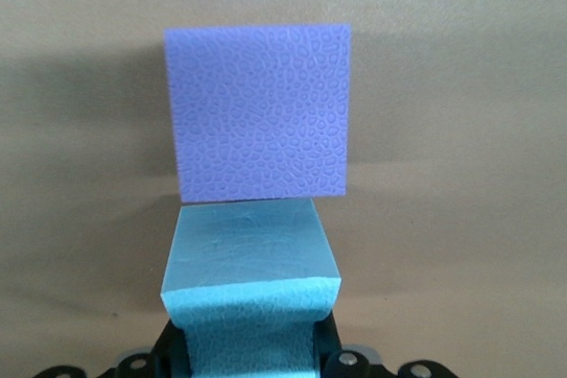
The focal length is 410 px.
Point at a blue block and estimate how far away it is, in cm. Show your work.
Pixel: (251, 278)
Edge pixels: (169, 313), (334, 300)
Apparent size = √((334 - 169)² + (313 - 300)²) = 166 px
Real size ≈ 5.4 cm
Depth = focal length × real size / apparent size = 410 × 5.4 / 166 = 13.3 cm
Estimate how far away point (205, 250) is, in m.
0.143
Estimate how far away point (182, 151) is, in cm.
14.3
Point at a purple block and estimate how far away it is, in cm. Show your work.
Pixel: (260, 92)
Edge pixels: (172, 116), (346, 109)
Apparent size = √((346 - 172)² + (116 - 109)²) = 174 px
Real size ≈ 6.0 cm
Depth = focal length × real size / apparent size = 410 × 6.0 / 174 = 14.1 cm
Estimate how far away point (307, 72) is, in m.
0.137
